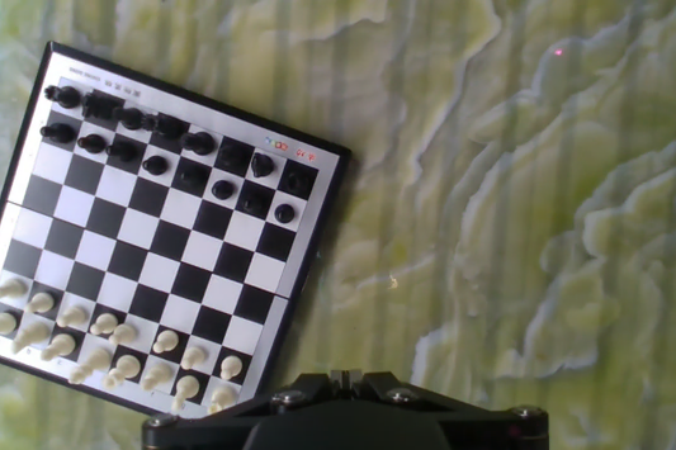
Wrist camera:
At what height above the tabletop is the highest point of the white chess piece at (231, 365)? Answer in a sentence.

The top of the white chess piece at (231, 365) is 2.2cm above the tabletop.

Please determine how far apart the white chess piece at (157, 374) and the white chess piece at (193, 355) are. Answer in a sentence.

Going straight from the white chess piece at (157, 374) to the white chess piece at (193, 355) covers 2.7cm.

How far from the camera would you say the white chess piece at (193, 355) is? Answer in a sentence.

In this image, the depth of the white chess piece at (193, 355) is roughly 38.9cm.

